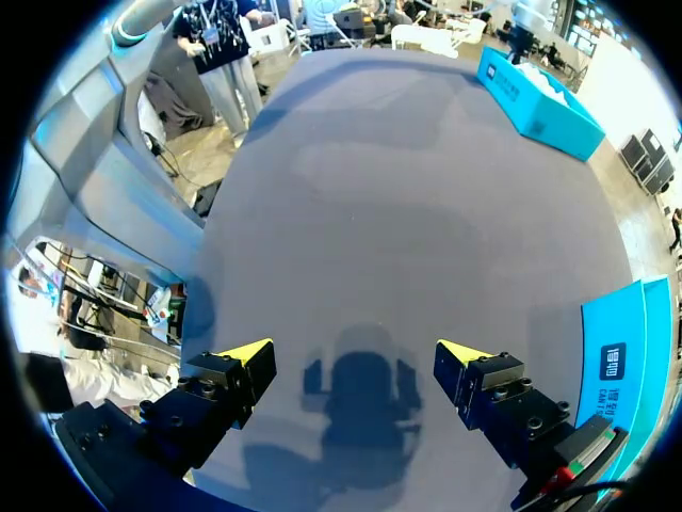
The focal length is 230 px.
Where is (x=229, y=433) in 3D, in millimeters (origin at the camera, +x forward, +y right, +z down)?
(201, -172, 233)

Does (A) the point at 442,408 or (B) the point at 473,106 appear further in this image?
(B) the point at 473,106

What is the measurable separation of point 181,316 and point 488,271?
1.02 m

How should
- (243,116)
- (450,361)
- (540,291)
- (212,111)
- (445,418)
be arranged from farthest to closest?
(212,111), (243,116), (540,291), (445,418), (450,361)

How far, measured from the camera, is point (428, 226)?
291mm

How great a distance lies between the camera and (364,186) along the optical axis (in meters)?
0.32

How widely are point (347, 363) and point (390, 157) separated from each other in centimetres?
31.4

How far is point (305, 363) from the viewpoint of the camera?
0.24 metres

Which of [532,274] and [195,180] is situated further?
[195,180]

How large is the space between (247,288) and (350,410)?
0.660 ft

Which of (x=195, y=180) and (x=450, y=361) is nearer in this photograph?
(x=450, y=361)

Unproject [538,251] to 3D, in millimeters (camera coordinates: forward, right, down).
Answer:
(267, 288, -18)

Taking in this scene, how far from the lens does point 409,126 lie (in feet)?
1.22

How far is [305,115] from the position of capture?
0.40 metres

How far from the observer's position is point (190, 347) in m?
0.25

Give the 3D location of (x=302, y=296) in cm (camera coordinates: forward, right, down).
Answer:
(26.7, -6.6, 4.1)

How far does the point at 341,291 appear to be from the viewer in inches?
10.51

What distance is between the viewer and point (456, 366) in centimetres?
8.1

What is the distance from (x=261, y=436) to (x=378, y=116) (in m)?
0.57

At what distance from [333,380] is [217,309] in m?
0.18

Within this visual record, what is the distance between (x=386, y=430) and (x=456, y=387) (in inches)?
7.39

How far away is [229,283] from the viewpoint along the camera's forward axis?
279mm

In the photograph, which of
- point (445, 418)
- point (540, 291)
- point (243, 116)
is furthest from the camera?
point (243, 116)
